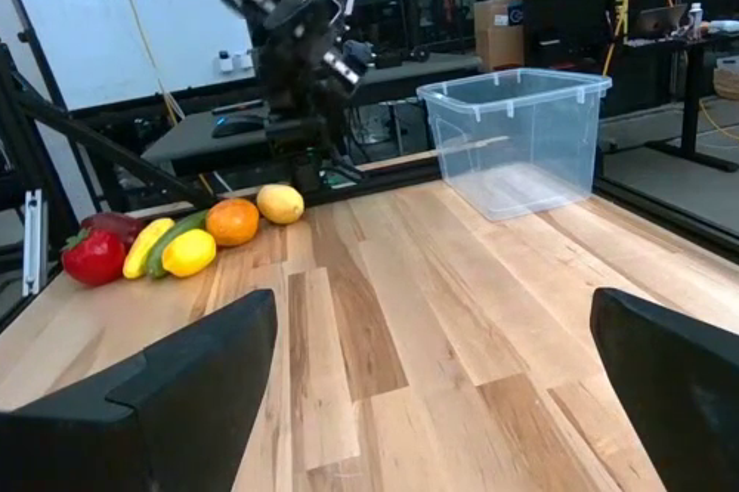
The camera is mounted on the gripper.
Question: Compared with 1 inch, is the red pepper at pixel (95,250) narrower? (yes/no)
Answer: no

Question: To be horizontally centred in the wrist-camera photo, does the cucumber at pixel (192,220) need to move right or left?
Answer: right

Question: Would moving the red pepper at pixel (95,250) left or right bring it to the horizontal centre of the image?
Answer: right

